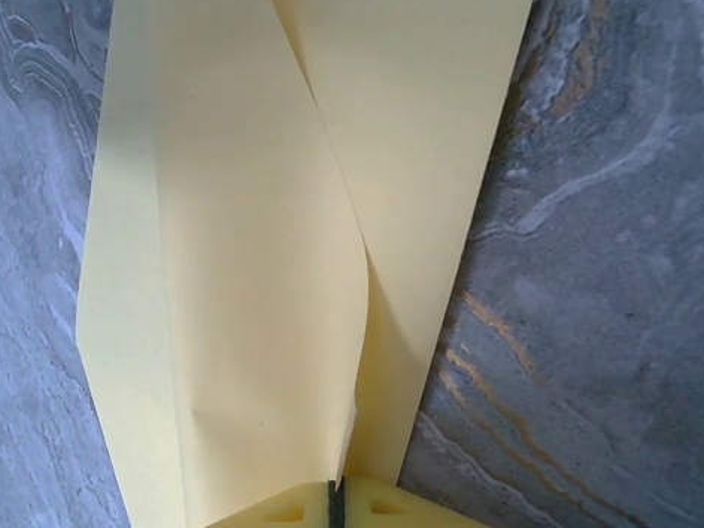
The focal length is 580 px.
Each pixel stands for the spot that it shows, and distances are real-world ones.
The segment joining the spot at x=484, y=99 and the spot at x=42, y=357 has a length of 14.3 cm.
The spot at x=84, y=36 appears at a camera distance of 13.4 cm.
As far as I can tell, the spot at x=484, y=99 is 7.5 cm from the camera.
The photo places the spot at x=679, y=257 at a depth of 6.4 cm.
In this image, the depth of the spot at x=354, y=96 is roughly 8.4 cm.
